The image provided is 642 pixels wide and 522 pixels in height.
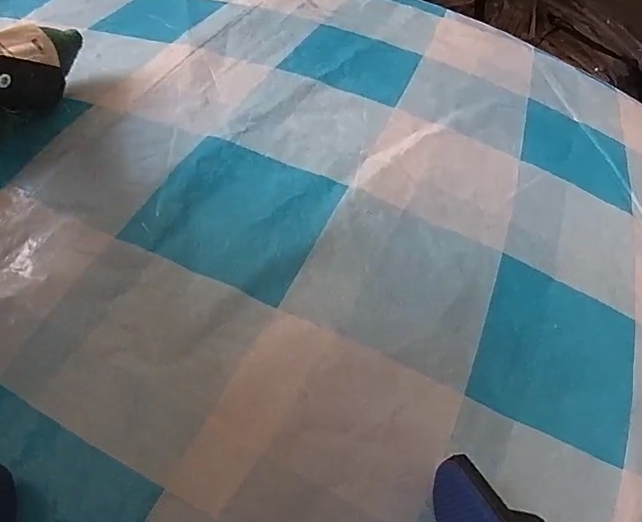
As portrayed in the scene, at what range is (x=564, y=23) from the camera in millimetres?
1014

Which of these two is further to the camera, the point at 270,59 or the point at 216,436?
the point at 270,59

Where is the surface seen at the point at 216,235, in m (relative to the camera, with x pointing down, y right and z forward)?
(-0.008, -0.031, 0.151)

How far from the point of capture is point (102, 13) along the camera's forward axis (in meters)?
0.24

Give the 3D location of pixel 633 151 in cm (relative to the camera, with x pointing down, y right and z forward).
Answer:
(-5.9, 15.9, 22.0)

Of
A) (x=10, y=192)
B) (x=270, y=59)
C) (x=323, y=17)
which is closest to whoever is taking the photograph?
(x=10, y=192)

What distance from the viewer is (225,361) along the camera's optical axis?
125 millimetres

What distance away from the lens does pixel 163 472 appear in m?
0.10

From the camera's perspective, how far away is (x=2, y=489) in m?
0.09

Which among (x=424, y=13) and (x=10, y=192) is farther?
(x=424, y=13)

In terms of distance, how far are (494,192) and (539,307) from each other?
0.163 feet

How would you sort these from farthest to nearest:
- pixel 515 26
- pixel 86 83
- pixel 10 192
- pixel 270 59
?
pixel 515 26, pixel 270 59, pixel 86 83, pixel 10 192

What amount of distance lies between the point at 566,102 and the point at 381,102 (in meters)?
0.11

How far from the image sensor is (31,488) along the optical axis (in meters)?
0.10

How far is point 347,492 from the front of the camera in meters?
0.11

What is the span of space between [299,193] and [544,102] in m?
0.15

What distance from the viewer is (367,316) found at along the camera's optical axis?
13.9 cm

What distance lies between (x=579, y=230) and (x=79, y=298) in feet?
0.57

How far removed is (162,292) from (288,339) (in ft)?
0.12

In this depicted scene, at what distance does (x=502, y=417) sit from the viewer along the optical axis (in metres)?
0.12

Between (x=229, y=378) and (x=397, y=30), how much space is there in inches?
8.38

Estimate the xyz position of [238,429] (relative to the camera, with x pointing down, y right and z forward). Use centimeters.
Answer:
(3.9, -1.9, 11.4)

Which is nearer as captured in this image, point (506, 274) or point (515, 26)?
point (506, 274)
